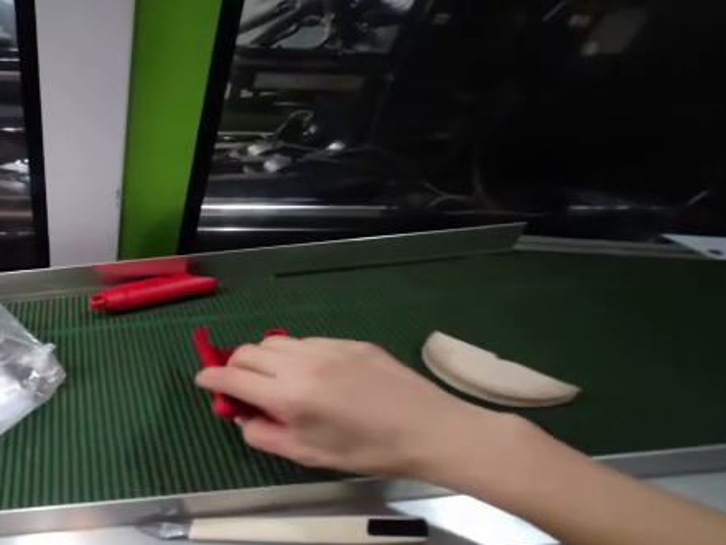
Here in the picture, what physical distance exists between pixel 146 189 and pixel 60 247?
0.13m

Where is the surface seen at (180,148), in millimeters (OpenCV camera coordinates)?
(-178, -177, 544)

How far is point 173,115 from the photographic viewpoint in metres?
0.52

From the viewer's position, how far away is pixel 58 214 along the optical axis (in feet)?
1.63

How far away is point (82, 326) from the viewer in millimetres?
422

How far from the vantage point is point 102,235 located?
1.770ft

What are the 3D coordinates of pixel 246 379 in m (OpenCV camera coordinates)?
(-0.057, 0.076, 0.285)

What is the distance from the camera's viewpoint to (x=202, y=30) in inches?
18.82

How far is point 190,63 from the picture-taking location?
49.1 centimetres

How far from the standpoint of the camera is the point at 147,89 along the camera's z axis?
48.5 centimetres

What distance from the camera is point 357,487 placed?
0.34 meters

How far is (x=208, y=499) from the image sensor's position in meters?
0.29

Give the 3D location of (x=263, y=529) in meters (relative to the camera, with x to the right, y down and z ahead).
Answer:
(-0.048, 0.188, 0.286)
